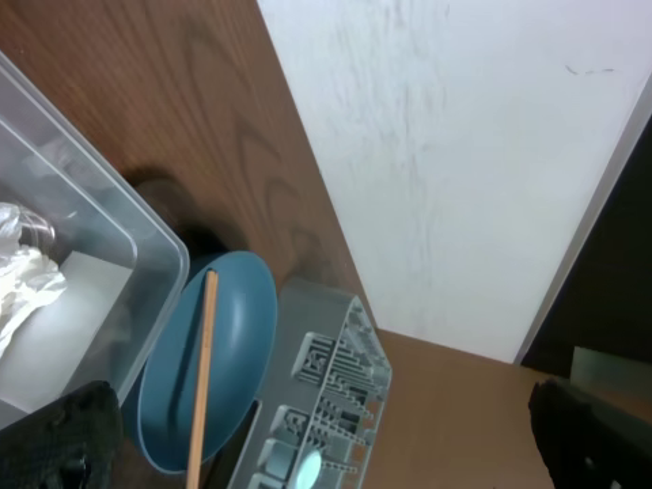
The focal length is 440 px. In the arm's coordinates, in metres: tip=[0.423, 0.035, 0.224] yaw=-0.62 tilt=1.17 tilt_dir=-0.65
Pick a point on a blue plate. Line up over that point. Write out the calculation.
Blue plate: at (158, 408)
Where the gripper would land: left of the picture
Error right in the picture: about 0.146 m
Error up in the picture: about -0.250 m
Picture right, in the arm's axes = (cos(yaw), sin(yaw)) = (cos(-0.62), sin(-0.62)) = (0.814, -0.581)
Picture up, in the arm's axes = (-sin(yaw), cos(yaw)) = (0.581, 0.814)
Move = error right * picture right + error up * picture up = 0.146 * (0.814, -0.581) + (-0.250) * (0.581, 0.814) = (-0.026, -0.288) m
New position = tip + move = (0.423, 0.035) + (-0.026, -0.288) = (0.397, -0.253) m
Length of the move = sqrt((-0.026)^2 + (-0.288)^2) = 0.289 m
Lined up to begin with (within 0.02 m)? 0.289 >= 0.02, so no
